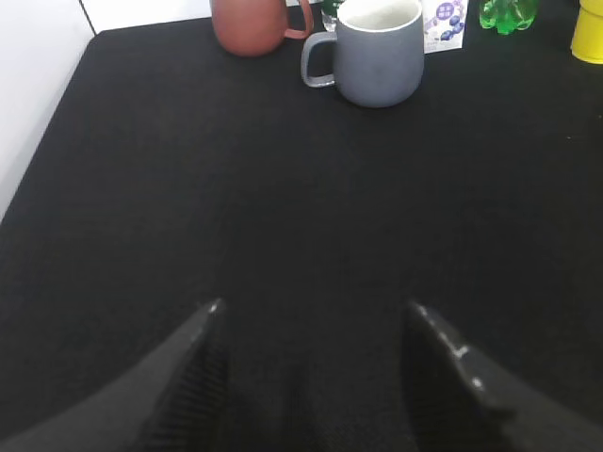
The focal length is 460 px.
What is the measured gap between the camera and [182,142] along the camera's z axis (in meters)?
0.448

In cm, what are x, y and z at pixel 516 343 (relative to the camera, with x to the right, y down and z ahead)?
(13.1, 8.1, 28.4)

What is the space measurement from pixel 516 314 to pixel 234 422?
0.186 metres

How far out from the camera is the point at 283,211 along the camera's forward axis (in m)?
0.375

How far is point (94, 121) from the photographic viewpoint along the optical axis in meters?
0.484

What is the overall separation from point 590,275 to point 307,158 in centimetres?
23.2

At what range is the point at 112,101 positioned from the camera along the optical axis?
1.669 feet

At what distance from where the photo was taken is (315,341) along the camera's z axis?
296 millimetres

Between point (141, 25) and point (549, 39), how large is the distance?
50.5 cm

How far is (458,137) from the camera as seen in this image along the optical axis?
0.416m

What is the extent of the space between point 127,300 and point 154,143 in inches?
7.00

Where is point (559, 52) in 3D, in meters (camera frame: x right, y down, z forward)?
(0.273, -0.168, 0.497)

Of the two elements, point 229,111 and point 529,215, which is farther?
point 229,111

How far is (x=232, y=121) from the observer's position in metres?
0.466

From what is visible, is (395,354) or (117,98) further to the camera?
(117,98)

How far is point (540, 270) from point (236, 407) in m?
0.218

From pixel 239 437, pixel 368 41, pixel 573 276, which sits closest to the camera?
pixel 239 437

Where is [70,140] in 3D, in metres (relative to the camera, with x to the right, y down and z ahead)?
(-0.231, -0.070, 0.466)

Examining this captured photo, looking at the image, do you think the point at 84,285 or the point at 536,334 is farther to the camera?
the point at 84,285

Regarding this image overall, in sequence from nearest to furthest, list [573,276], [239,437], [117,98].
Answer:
[239,437]
[573,276]
[117,98]

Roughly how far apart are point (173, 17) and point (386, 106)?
348 millimetres

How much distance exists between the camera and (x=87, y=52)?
23.18 inches

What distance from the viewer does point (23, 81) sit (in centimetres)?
49.9
